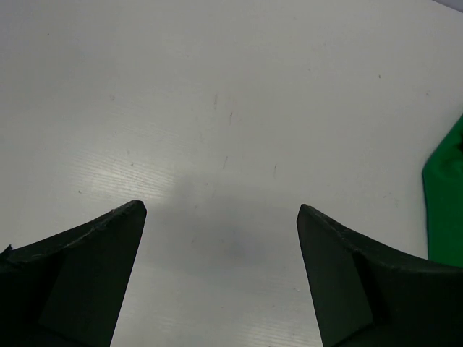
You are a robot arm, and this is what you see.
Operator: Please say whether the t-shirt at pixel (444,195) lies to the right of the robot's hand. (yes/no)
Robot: Yes.
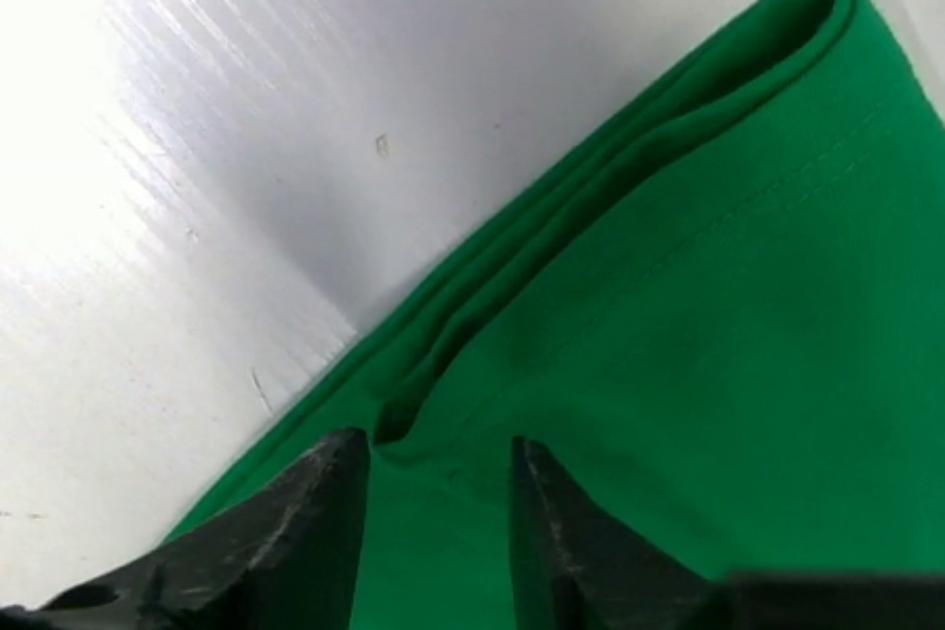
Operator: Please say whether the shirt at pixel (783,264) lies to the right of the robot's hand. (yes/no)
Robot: Yes.
